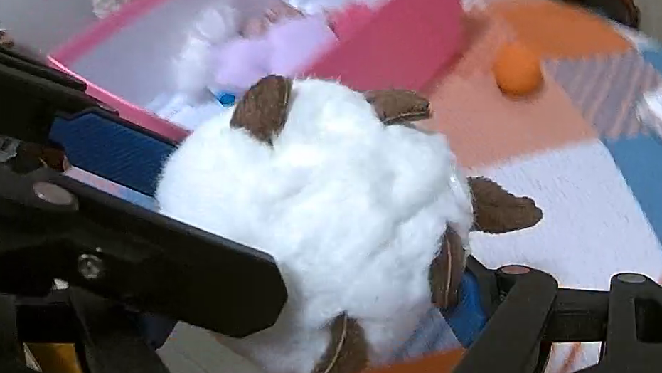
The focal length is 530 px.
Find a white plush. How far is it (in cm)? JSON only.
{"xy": [351, 200], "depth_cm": 10.2}
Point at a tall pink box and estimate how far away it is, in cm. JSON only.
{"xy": [418, 23], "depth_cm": 39.0}
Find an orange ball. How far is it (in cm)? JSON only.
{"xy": [517, 68], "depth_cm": 39.8}
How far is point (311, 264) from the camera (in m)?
0.099
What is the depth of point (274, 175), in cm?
10.5
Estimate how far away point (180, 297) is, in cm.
8.8
